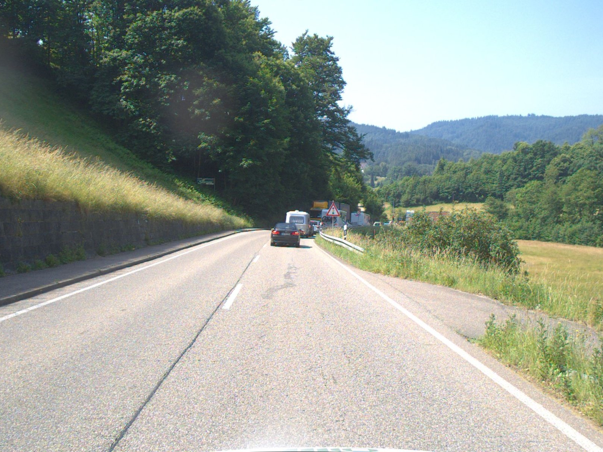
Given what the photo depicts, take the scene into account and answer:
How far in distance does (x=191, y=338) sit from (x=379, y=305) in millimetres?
4476

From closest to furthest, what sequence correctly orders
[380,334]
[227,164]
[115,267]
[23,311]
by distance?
[380,334], [23,311], [115,267], [227,164]

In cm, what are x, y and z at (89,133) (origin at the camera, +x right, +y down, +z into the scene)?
(-2332, -969, 6686)

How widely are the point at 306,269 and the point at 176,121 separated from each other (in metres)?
59.5

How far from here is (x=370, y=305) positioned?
11.2m

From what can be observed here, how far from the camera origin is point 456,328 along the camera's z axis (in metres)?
9.02

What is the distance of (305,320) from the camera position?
9385mm

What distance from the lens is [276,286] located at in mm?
14151

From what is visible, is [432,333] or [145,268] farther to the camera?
[145,268]

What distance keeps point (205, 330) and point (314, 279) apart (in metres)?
7.76

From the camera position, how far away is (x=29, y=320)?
8.81m

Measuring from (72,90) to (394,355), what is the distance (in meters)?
75.9

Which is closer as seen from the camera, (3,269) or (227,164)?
(3,269)

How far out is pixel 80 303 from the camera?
34.6 feet

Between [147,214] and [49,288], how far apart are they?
17.3 m

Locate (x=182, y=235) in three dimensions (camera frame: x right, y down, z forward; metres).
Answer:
(-7.47, 0.56, 38.04)

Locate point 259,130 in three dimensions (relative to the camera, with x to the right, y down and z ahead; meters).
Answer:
(-4.84, -10.55, 70.27)

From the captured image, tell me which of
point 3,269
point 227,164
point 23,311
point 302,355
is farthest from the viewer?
point 227,164

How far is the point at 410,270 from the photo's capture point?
17.5m

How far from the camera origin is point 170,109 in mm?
69809

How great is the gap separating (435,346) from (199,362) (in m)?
2.96

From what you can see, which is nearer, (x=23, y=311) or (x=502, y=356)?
(x=502, y=356)

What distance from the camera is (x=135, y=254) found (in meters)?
22.6
